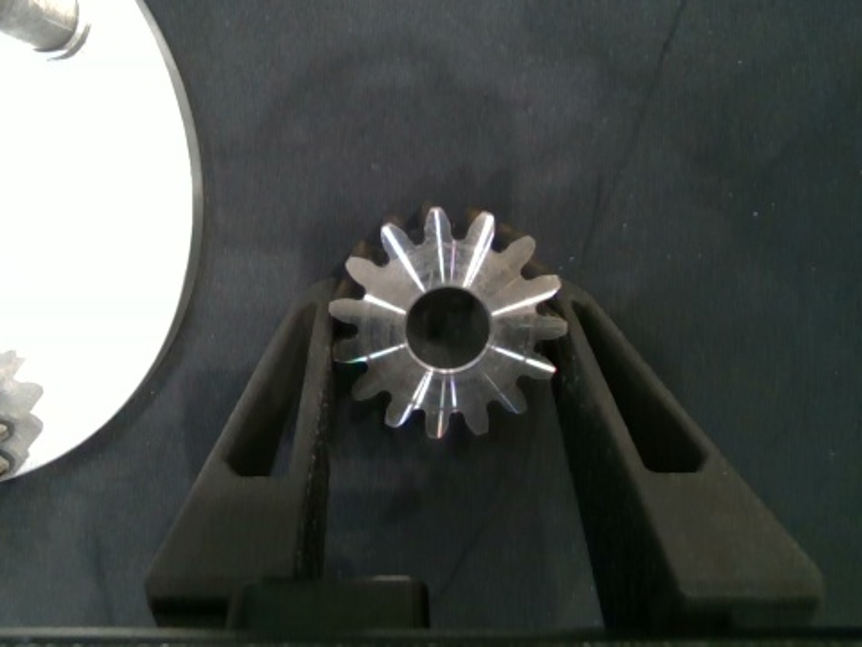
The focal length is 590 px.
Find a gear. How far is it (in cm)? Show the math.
Location: (453, 326)
Edge pixels: (435, 208), (458, 412)
Size in the image = √((458 − 435)² + (412 − 208)²) = 205 px
Actual size ≈ 3.7 cm
Distance = focal length × actual size / size in the image = 590 × 3.7 / 205 = 10.6 cm
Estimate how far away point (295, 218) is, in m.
0.122
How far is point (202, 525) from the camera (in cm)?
7.1
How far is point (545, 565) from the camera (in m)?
0.142
